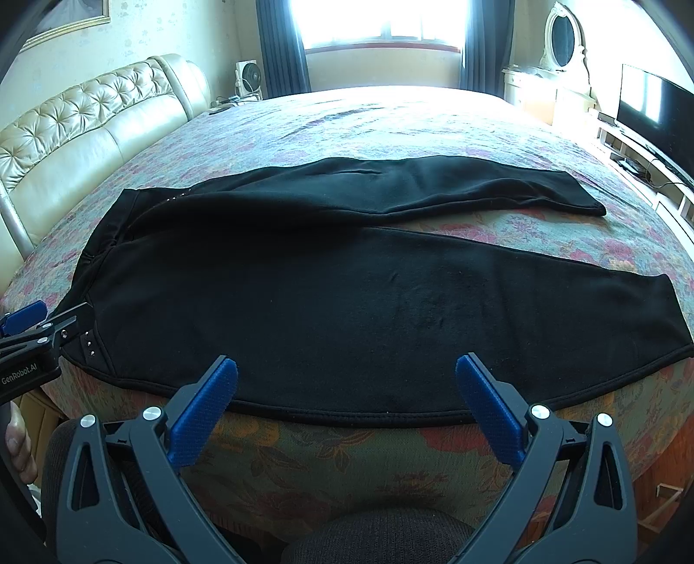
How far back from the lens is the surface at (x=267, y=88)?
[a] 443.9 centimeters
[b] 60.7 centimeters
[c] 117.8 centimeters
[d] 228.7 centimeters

[d]

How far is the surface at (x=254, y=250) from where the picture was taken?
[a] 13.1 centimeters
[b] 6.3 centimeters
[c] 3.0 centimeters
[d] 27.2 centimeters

[d]

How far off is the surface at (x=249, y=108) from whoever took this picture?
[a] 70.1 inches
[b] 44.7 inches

[b]

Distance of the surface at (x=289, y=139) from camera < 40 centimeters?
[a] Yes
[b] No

[b]

